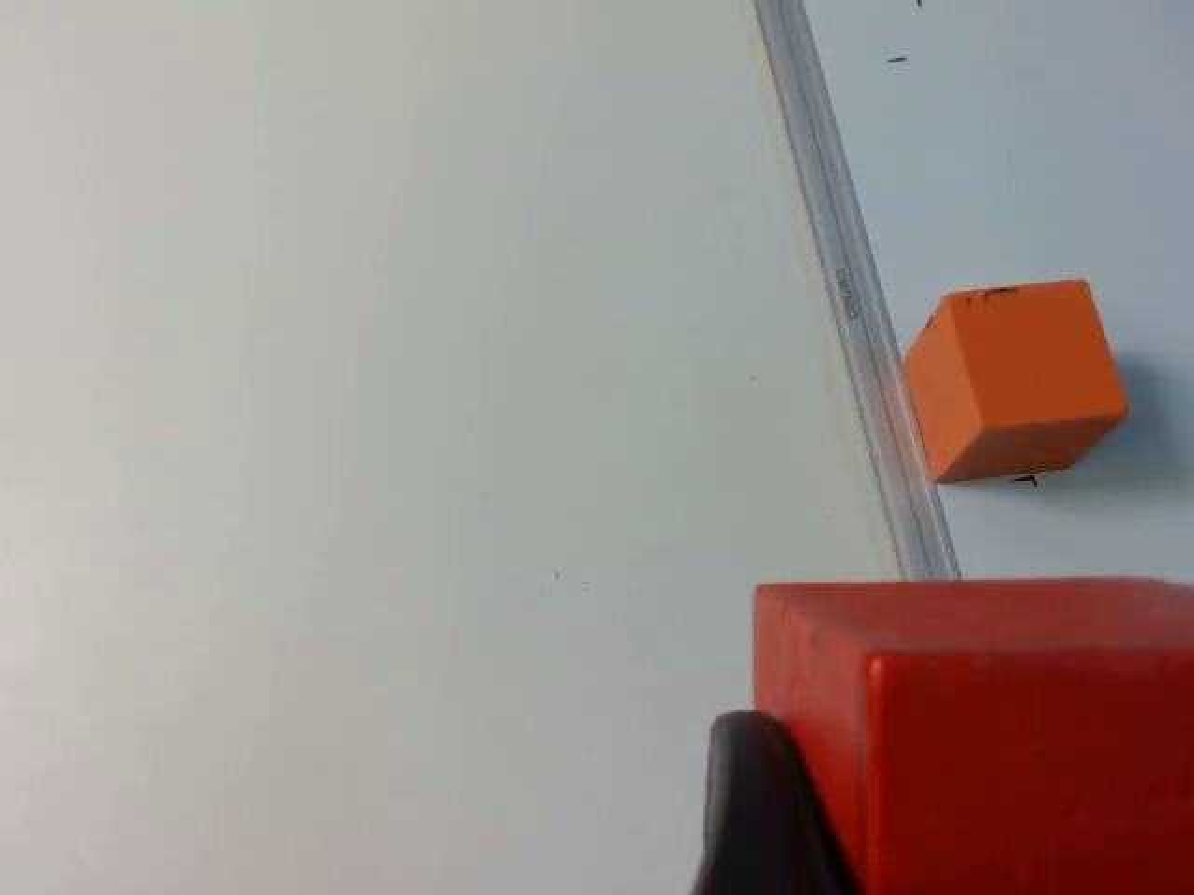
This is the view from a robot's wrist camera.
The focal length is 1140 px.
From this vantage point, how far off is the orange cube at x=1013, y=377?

about 37.4 centimetres

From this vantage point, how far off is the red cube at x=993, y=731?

about 9.5 centimetres

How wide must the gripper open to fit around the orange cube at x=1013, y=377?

about 6.8 centimetres

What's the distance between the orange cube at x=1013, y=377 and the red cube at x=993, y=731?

about 30.1 centimetres

